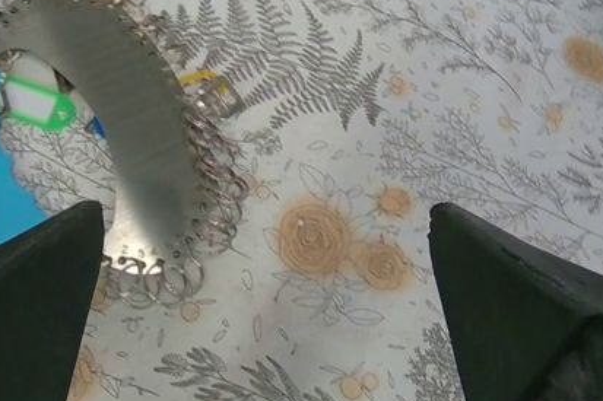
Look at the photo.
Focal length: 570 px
[request] What left-right shift would put the TCP in line with the blue strap seen at (5, 209)?
[reply] 12.7 cm left.
[request] how far ahead along the gripper direction is the blue strap seen at (5, 209)
[reply] 7.2 cm.
